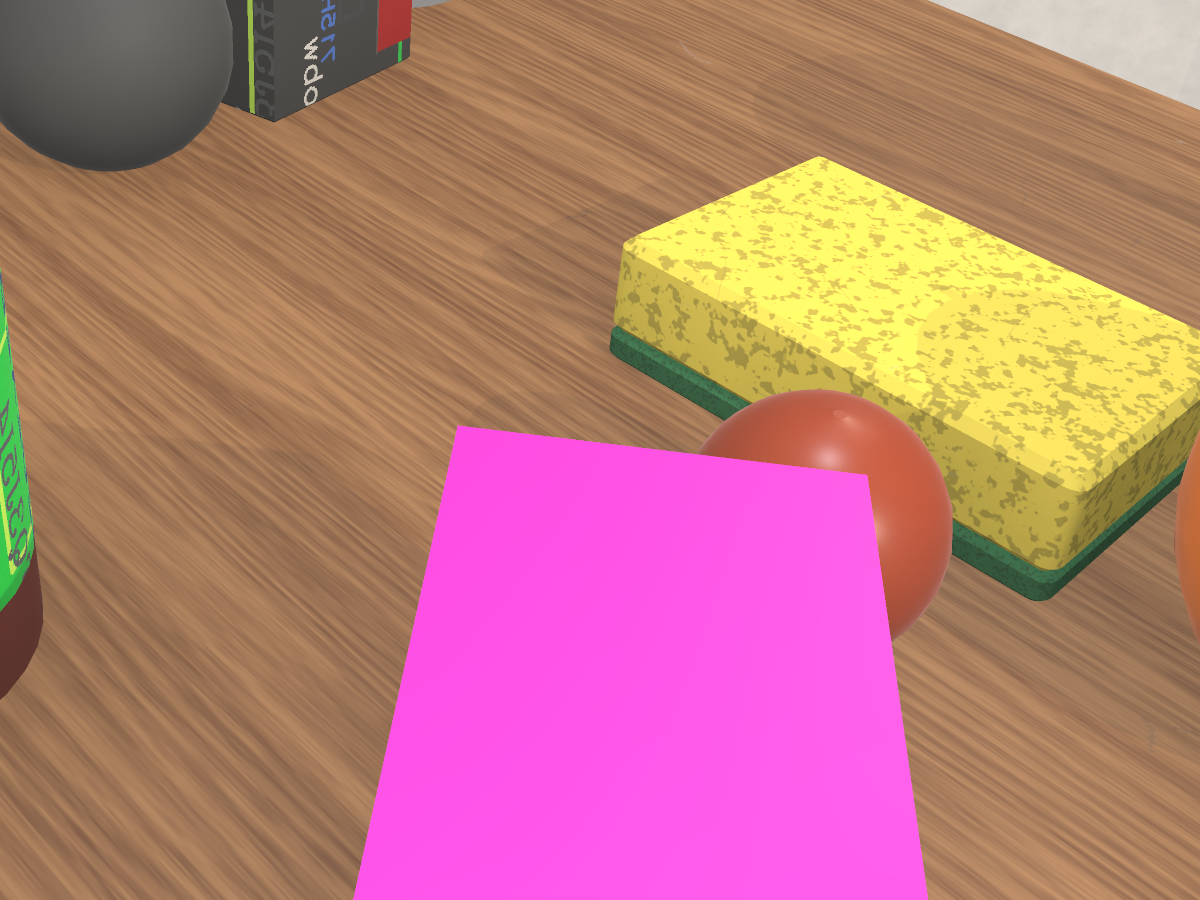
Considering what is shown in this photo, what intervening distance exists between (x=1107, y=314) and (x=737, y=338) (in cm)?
7.2

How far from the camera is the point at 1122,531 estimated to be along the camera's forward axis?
0.286m

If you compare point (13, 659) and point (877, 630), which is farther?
point (13, 659)

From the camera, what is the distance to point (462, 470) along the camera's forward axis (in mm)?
174

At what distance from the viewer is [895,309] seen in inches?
11.54

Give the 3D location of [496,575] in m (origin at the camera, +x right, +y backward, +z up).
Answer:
(-0.011, -0.161, -0.013)

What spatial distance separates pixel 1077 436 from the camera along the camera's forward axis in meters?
0.265

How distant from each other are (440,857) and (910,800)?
4.3 cm

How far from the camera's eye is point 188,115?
34.1 cm

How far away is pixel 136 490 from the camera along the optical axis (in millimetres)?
268

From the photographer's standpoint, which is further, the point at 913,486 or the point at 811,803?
the point at 913,486

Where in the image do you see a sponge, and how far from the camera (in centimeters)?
(933, 343), 28.5 centimeters

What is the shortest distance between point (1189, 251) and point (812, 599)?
10.36 inches

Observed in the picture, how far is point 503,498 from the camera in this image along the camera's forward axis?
171 millimetres

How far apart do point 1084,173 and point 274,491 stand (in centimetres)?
24.8

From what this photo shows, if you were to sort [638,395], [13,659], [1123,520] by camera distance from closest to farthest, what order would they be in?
1. [13,659]
2. [1123,520]
3. [638,395]

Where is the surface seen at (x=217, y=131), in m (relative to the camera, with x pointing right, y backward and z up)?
(-0.093, -0.381, 0.077)

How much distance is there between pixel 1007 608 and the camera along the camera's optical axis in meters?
0.269
